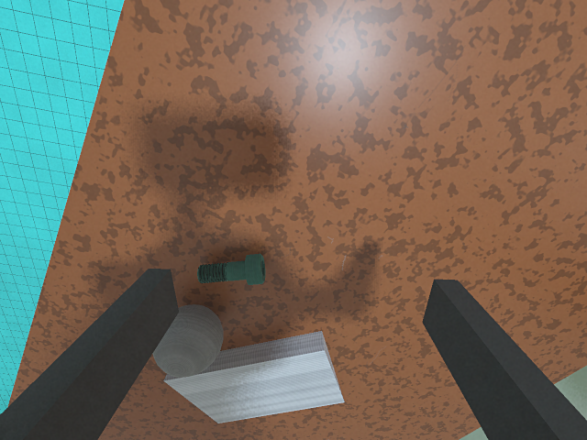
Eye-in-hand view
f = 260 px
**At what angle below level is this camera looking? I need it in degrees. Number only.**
64

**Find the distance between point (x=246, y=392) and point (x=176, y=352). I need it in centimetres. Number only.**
9.9

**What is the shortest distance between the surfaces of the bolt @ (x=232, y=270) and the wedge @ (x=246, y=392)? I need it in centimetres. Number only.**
6.4

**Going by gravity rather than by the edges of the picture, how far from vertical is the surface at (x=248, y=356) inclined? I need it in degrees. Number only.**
0

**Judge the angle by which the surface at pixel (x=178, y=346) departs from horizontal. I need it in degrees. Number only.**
39

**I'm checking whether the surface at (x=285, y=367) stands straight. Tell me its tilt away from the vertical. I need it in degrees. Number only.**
80

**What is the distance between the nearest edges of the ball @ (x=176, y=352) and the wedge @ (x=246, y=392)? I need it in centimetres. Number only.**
2.0

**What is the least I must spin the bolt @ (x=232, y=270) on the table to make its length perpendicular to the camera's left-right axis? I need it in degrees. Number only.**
85

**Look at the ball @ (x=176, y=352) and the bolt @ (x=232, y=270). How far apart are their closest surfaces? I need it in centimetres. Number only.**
1.9

